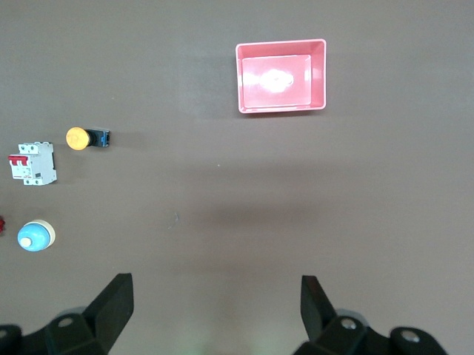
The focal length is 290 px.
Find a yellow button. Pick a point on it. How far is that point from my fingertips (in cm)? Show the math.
Where the fingertips would meet: at (220, 282), depth ≈ 16.4 cm
Yellow button: at (78, 138), depth ≈ 48.3 cm
Forward = object depth - fingertip depth = 48.3 - 16.4 = 31.9 cm
Right of the fingertips ≈ -26.2 cm
Down from the fingertips ≈ -12.8 cm
Distance = √(forward² + right² + down²) = √(31.9² + (-26.2)² + (-12.8)²) = 43.2 cm
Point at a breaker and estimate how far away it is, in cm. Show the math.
Pixel: (32, 166)
Edges: (29, 144), (34, 185)
Apparent span = √((34 - 29)² + (185 - 144)²) = 41 px
Real span ≈ 7.6 cm
Distance = focal length · real span / apparent span = 290 · 7.6 / 41 = 53.8 cm
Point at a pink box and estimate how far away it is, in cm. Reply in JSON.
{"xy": [280, 74], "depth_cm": 52.9}
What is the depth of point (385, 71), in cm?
52.6
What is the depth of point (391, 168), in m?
0.563
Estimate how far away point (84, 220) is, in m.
0.597
